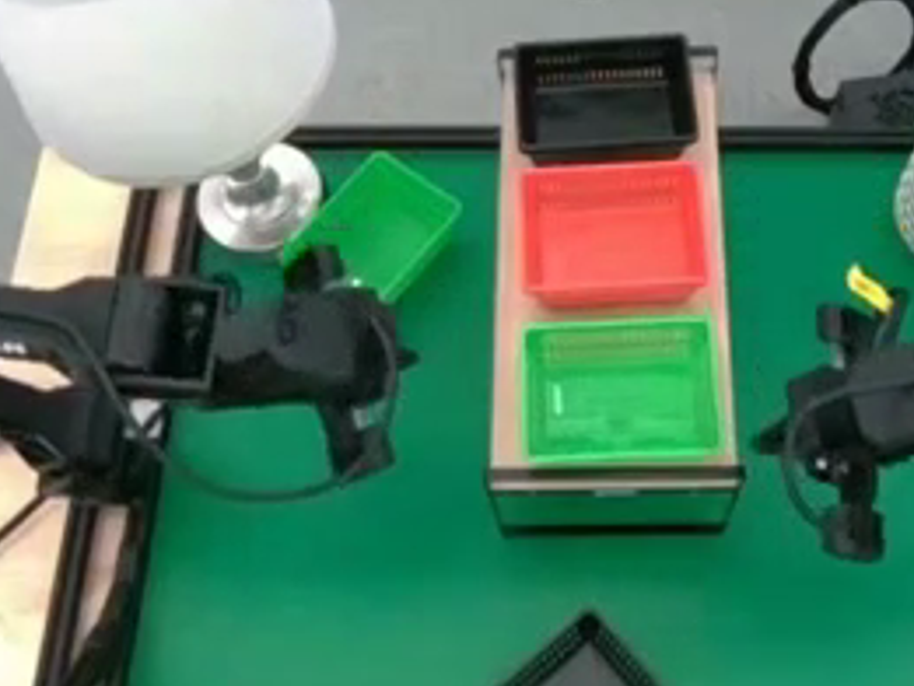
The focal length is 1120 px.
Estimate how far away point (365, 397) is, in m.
0.852
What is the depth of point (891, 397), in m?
0.663
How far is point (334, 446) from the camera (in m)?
0.839
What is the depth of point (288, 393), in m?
0.808
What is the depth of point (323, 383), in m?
0.810
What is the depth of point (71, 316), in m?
0.709
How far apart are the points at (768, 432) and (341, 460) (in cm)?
31.9
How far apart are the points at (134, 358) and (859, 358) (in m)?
0.492
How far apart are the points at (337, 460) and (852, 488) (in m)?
0.376
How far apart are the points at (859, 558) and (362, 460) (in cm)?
36.1
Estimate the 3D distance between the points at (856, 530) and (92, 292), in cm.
52.2
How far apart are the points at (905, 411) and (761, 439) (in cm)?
19.3
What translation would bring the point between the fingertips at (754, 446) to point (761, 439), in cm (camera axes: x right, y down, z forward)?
0.3, -0.7, -1.2
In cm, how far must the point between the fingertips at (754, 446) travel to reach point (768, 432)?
2.2
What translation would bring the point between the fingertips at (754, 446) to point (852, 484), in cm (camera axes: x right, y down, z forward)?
5.7, 1.7, -7.4
